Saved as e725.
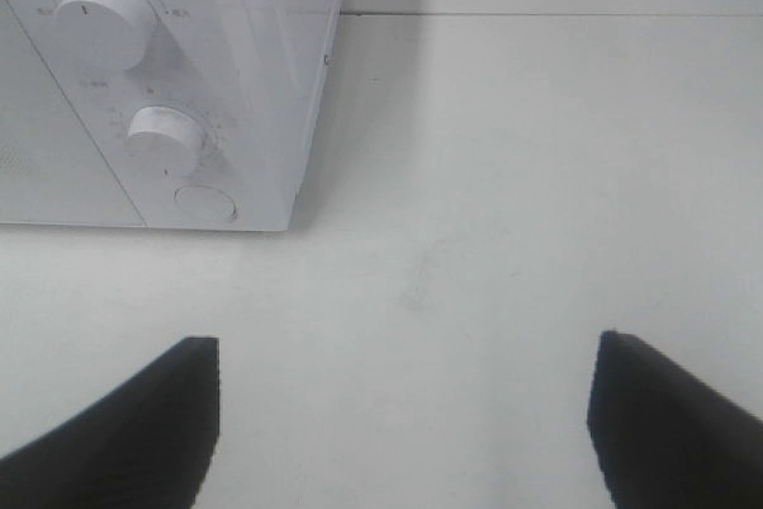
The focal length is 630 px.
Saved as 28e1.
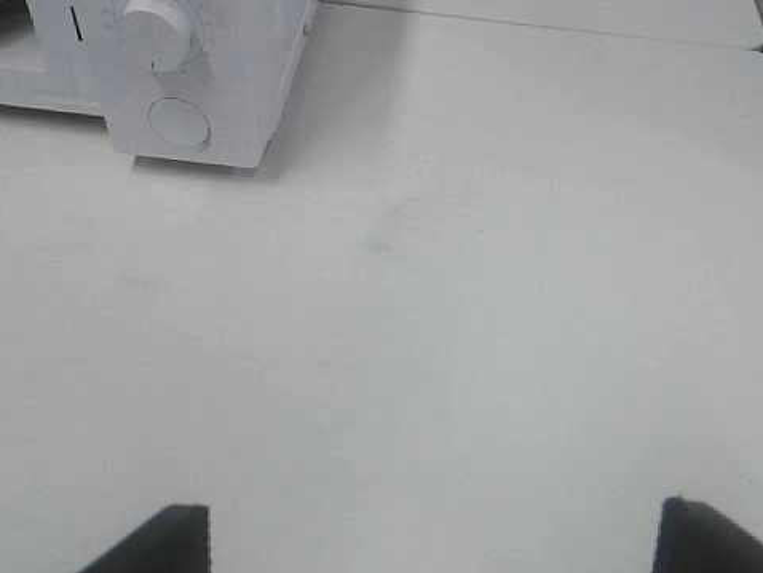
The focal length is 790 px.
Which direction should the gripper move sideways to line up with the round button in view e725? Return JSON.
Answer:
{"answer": "left"}
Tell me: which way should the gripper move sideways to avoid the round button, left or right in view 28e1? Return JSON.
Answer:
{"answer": "right"}
